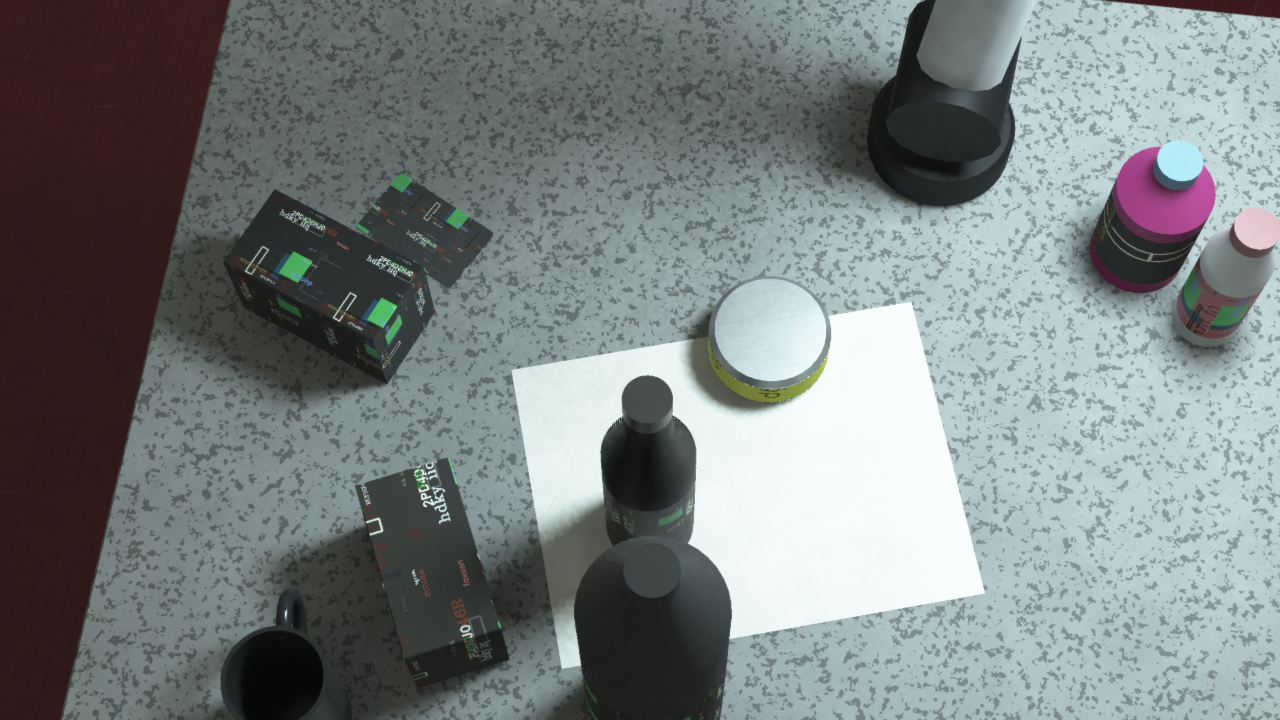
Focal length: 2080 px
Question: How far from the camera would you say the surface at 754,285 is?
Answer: 1.45 meters.

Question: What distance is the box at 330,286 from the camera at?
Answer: 1.41 meters.

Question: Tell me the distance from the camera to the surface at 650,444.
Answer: 1.23 meters.

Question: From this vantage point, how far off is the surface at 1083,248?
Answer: 1.50 meters.

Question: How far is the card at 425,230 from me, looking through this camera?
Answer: 1.51 meters.

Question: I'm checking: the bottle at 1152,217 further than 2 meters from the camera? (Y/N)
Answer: N.

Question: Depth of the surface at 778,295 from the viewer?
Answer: 1.45 meters.

